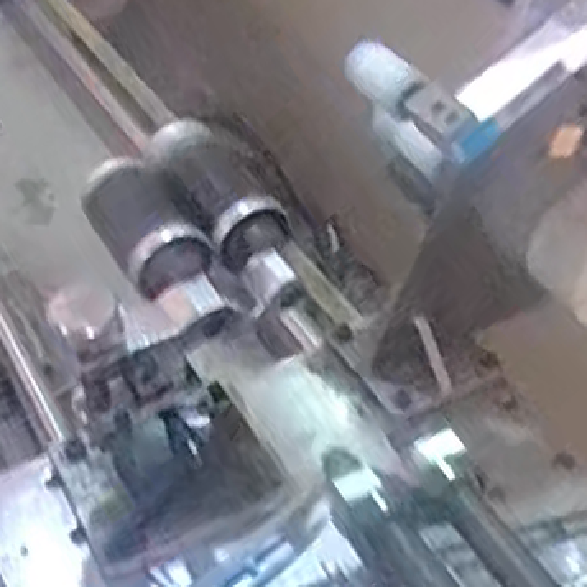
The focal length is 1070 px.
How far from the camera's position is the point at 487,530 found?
59.2 cm

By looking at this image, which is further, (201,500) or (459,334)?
(459,334)

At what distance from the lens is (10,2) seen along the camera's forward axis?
4.773 feet

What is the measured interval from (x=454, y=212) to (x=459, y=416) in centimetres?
15.2

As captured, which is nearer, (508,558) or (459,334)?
(508,558)

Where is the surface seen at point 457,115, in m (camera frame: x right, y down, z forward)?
(0.101, -0.110, 0.669)

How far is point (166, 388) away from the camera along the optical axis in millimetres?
706

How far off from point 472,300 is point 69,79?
966mm

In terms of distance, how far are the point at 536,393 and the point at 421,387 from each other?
97 millimetres

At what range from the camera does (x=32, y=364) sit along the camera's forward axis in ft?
3.057

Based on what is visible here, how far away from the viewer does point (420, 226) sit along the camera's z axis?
0.786 m

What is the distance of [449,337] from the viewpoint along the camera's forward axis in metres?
0.832

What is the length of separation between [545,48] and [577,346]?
26.4 cm

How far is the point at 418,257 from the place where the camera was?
801 millimetres

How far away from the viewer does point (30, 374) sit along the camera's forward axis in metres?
0.927

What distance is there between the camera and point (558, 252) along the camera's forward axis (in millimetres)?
825

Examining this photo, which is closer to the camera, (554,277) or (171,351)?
(171,351)

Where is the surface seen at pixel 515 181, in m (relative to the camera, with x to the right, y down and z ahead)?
(0.161, -0.083, 0.798)

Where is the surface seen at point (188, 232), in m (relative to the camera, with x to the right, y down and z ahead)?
(-0.070, -0.040, 0.703)

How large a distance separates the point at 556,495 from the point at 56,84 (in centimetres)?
109.3

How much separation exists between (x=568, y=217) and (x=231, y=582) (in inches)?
14.25

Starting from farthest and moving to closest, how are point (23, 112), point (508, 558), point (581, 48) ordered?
point (23, 112) > point (581, 48) > point (508, 558)

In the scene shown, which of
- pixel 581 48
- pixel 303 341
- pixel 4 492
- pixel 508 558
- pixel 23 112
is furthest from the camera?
pixel 23 112
